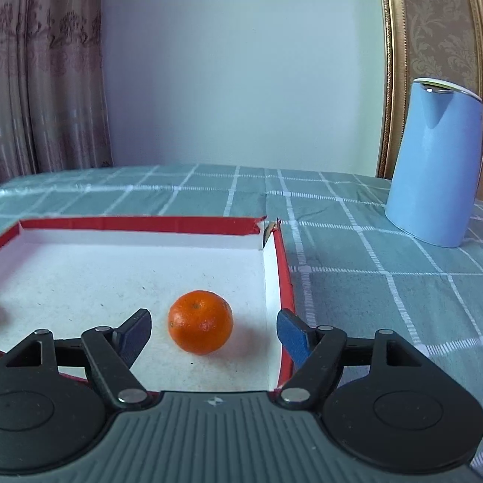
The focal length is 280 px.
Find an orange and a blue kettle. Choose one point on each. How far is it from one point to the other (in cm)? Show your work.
Orange: pixel (199, 319), depth ≈ 16.9 cm
Blue kettle: pixel (435, 181), depth ≈ 28.0 cm
Gap across the image ≈ 33.6 cm
Depth gap = 28.0 - 16.9 = 11.1 cm
Straight-line distance = √(gap across the image² + depth gap²) = √(33.6² + 11.1²) = 35.4 cm
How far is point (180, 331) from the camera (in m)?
0.171
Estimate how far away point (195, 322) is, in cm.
16.9
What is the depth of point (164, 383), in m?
0.160
